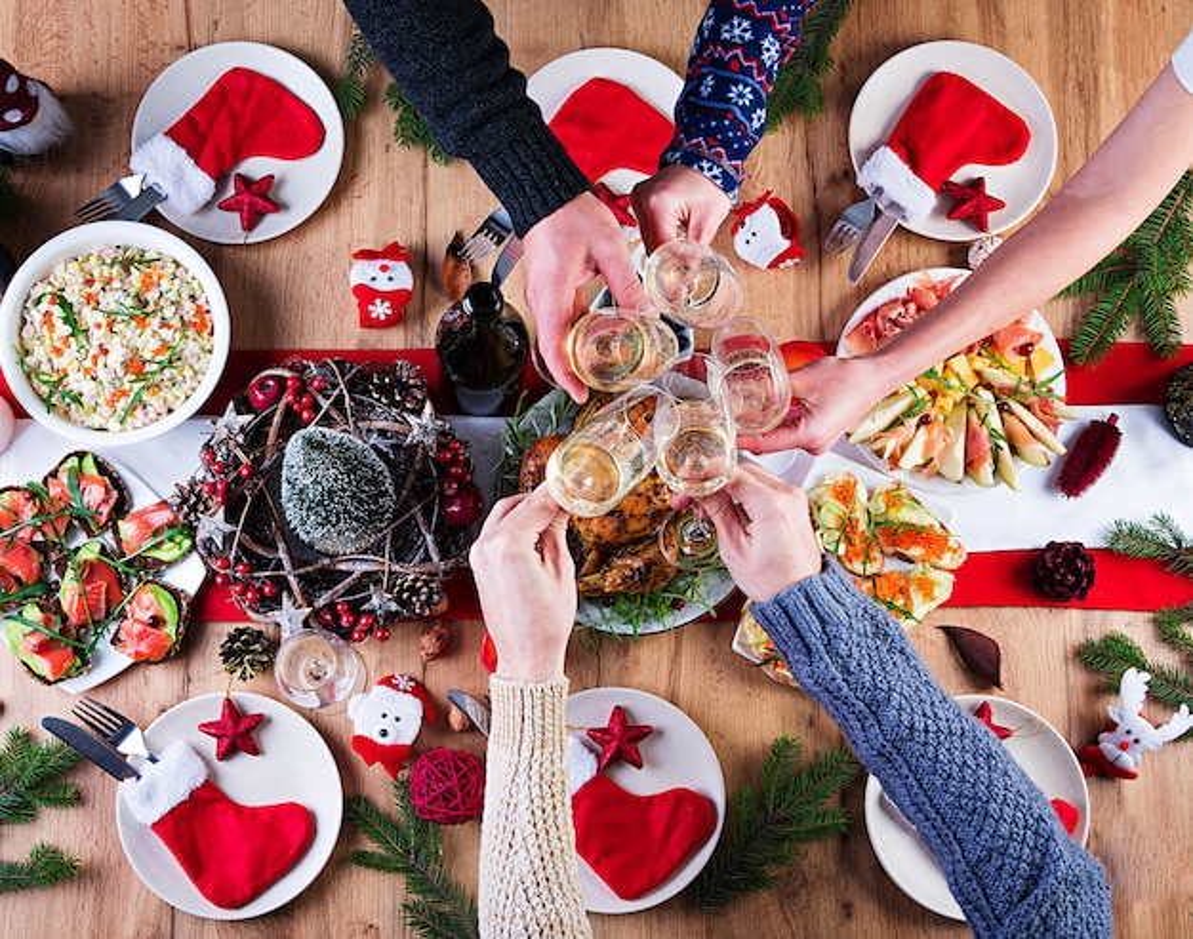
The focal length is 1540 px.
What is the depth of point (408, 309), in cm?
155.6
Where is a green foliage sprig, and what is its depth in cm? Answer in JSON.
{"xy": [776, 821], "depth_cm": 148.6}
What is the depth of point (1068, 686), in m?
1.526
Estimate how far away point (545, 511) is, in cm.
123.3
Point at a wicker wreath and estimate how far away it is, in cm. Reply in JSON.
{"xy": [334, 499], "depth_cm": 132.6}
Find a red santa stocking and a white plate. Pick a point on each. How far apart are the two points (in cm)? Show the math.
Red santa stocking: at (218, 829), depth ~ 148.1 cm
White plate: at (605, 610), depth ~ 145.2 cm
Gap across the image ~ 42.8 cm
Depth gap = 148.1 - 145.2 = 2.9 cm
Total distance = sqrt(gap across the image**2 + depth gap**2) = sqrt(42.8**2 + 2.9**2) = 42.9 cm
